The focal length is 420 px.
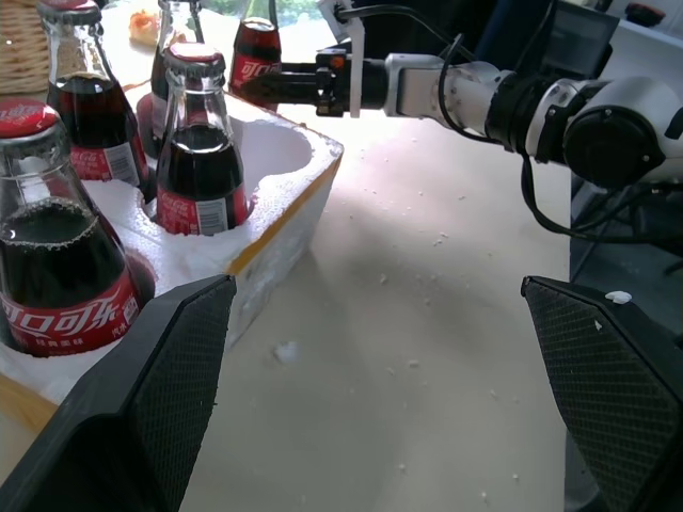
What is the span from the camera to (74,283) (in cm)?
16.0

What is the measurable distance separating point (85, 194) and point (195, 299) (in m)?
0.108

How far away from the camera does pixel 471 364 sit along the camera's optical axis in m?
0.323

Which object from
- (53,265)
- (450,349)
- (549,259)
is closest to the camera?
(53,265)

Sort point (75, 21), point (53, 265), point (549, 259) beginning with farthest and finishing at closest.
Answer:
point (549, 259)
point (75, 21)
point (53, 265)

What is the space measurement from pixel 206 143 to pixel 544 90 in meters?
0.261

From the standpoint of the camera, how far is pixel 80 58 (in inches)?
8.54

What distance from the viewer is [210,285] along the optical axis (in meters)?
0.090

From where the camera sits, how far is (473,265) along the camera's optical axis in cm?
41.0

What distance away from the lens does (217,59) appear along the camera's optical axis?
0.656 feet

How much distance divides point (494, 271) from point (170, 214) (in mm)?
303

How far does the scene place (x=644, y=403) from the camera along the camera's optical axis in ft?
0.205

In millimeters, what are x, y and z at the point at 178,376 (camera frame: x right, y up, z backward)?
(-27, -20, -70)

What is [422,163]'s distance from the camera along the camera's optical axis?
53.3 cm

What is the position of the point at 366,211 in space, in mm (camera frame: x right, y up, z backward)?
(26, 47, -435)

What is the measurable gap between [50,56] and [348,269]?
0.815 ft

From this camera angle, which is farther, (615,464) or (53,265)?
(53,265)

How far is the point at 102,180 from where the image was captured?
24.8cm

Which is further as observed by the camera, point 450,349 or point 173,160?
point 450,349

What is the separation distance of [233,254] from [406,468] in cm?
16.7

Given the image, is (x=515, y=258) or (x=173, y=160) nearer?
(x=173, y=160)

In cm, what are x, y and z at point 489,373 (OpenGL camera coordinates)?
(11.3, -9.0, -32.0)

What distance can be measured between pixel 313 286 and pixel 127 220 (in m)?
0.156
